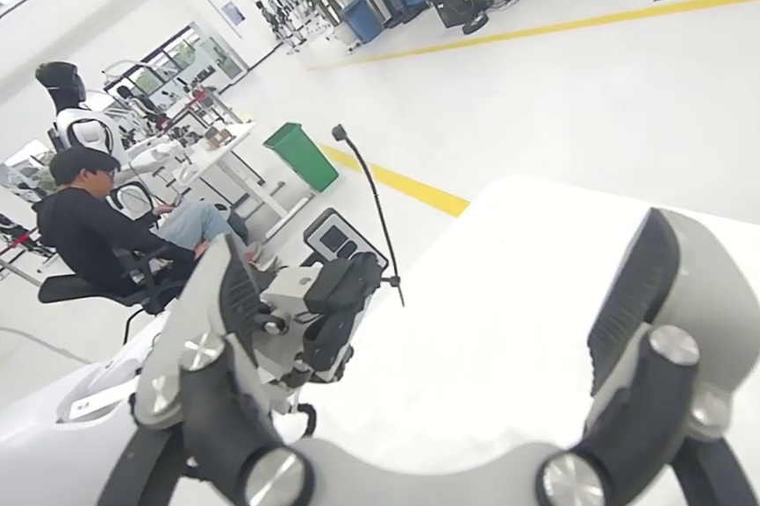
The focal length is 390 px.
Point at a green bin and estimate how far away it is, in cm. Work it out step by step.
Location: (286, 142)
Opposite edges: (277, 130), (330, 183)
Span in pixels = √((330 - 277)² + (183 - 130)²) = 75 px
True span ≈ 49.7 cm
Depth = focal length · true span / span in pixels = 390 · 49.7 / 75 = 258.4 cm
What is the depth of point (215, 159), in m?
2.436
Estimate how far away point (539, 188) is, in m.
0.580
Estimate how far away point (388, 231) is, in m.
1.981
